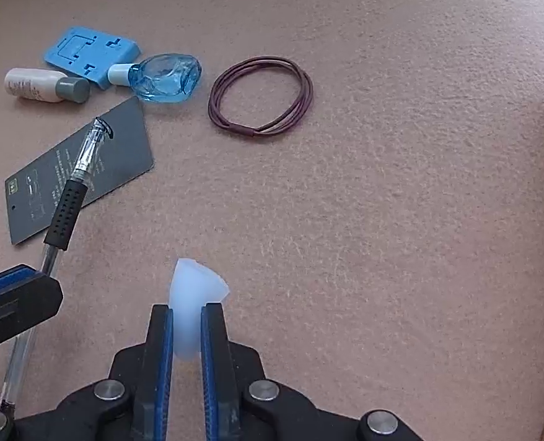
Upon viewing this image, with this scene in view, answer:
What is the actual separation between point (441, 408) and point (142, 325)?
13.1 centimetres

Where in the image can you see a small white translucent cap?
(194, 302)

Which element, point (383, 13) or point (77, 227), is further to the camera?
point (383, 13)

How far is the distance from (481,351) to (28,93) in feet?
0.938

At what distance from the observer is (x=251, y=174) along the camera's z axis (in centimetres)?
17.3

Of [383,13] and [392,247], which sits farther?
[383,13]

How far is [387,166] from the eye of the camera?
0.167 metres

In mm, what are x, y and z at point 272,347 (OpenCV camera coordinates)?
(2, 50, 146)

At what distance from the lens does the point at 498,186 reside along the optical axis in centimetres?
15.8

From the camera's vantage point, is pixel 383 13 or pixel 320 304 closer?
pixel 320 304

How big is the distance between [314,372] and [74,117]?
19.1cm

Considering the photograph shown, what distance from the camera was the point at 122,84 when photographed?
0.643 ft

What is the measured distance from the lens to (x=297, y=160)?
173mm

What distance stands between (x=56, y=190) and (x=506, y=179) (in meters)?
0.231

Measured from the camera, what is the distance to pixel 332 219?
16.2 cm

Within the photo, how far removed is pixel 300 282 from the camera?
0.154 meters

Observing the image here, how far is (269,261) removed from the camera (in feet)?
0.520

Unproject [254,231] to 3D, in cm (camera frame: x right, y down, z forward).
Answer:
(-0.7, 0.4, 16.4)
